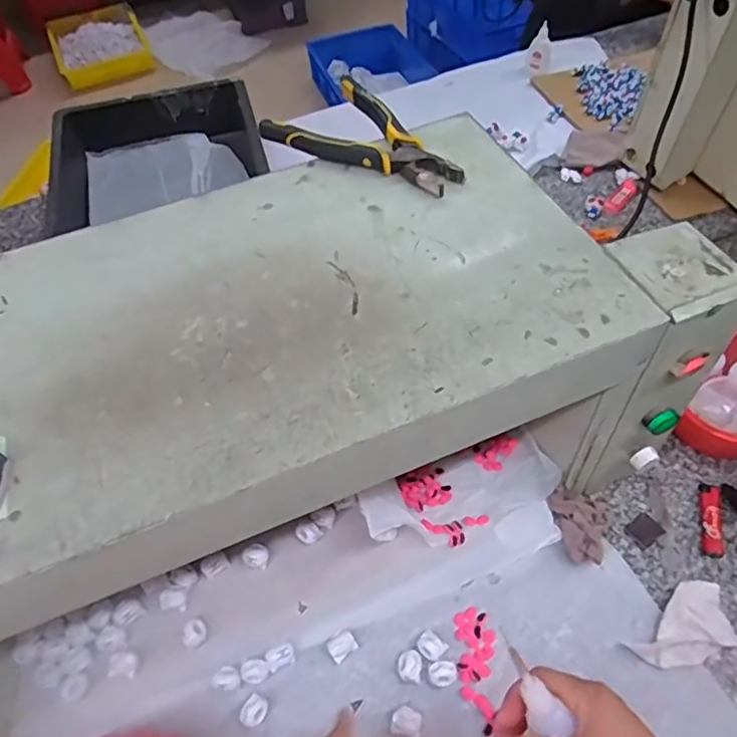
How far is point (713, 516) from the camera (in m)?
0.593
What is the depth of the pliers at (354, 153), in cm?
52.4
